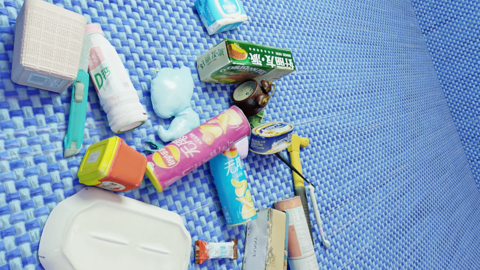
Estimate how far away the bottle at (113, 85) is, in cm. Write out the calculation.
Edge pixels: (86, 24), (135, 128)
Physical size parallel to the image plane: about 20.6 cm
Size in pixels = sqrt((135 - 86)^2 + (128 - 24)^2) = 115 px
Focal length: about 340 px
Distance = focal length * physical size / size in pixels = 340 * 20.6 / 115 = 60.9 cm
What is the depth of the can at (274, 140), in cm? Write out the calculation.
Edge pixels: (250, 137), (291, 137)
Physical size parallel to the image plane: about 10.3 cm
Size in pixels = 291 - 250 = 41 px
Distance = focal length * physical size / size in pixels = 340 * 10.3 / 41 = 85.4 cm
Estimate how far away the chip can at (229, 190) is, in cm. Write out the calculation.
Edge pixels: (222, 152), (243, 224)
Physical size parallel to the image plane: about 16.1 cm
Size in pixels = sqrt((243 - 222)^2 + (224 - 152)^2) = 75 px
Distance = focal length * physical size / size in pixels = 340 * 16.1 / 75 = 73.0 cm
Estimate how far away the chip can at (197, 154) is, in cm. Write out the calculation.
Edge pixels: (148, 178), (245, 115)
Physical size parallel to the image plane: about 22.0 cm
Size in pixels = sqrt((245 - 148)^2 + (178 - 115)^2) = 116 px
Distance = focal length * physical size / size in pixels = 340 * 22.0 / 116 = 64.5 cm
